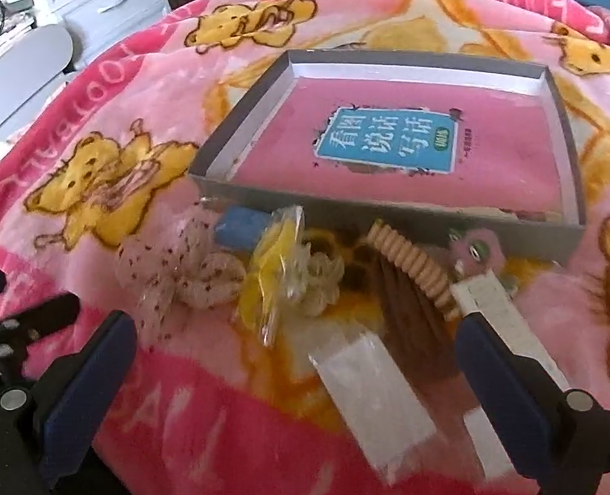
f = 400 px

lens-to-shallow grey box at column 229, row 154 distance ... 0.36 metres
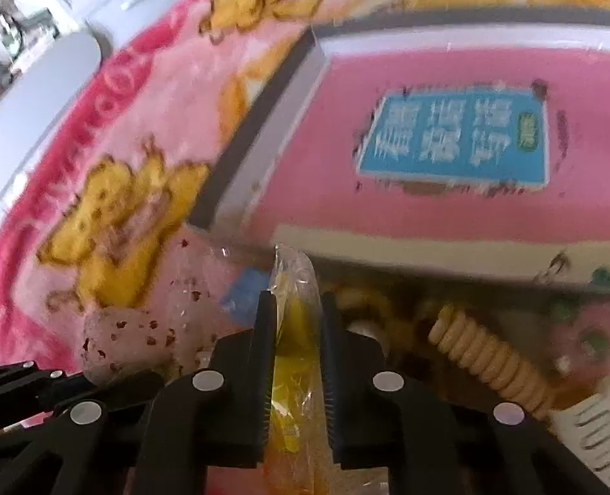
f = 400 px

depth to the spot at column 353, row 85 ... 0.31 metres
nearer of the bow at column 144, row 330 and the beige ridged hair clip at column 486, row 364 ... the beige ridged hair clip
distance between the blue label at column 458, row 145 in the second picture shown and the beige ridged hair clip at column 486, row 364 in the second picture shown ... 0.15 metres
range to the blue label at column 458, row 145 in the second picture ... 0.23 metres
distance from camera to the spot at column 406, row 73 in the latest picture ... 0.29 metres
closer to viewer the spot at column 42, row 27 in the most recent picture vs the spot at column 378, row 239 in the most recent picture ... the spot at column 378, row 239 in the most recent picture
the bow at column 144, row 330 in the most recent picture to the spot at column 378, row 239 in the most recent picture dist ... 0.14 metres
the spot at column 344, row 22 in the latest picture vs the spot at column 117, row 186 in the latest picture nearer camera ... the spot at column 344, row 22 in the latest picture
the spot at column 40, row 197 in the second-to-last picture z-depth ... 0.39 metres
